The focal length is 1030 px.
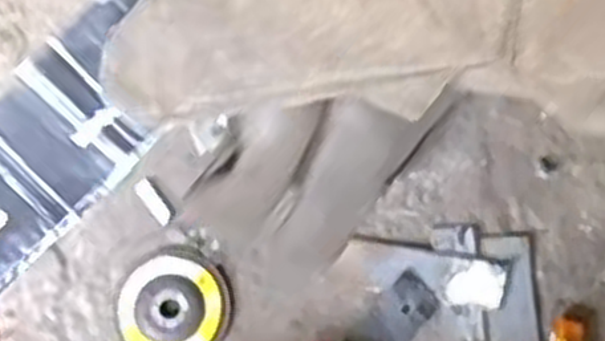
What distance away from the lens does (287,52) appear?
0.243m

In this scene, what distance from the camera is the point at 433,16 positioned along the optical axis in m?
0.233

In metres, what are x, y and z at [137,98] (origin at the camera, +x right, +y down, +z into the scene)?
(-0.042, -0.018, 0.264)

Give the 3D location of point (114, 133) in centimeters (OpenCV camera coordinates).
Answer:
(-5.2, -1.0, 28.7)

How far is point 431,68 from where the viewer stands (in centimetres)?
23.7

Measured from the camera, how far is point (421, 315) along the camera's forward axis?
75.6 centimetres

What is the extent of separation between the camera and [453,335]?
2.470 ft

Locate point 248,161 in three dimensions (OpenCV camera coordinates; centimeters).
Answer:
(-1.7, -0.3, 32.9)

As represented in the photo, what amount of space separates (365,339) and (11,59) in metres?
0.355

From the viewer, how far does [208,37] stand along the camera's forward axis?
0.248 meters

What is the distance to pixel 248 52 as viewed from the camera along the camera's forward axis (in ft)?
0.807

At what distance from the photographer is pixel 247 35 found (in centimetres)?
24.4

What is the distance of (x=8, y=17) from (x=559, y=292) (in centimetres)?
48.1

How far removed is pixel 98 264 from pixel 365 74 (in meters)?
0.582

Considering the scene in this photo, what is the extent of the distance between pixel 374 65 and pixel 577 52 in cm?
4.6

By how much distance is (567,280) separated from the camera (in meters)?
0.762
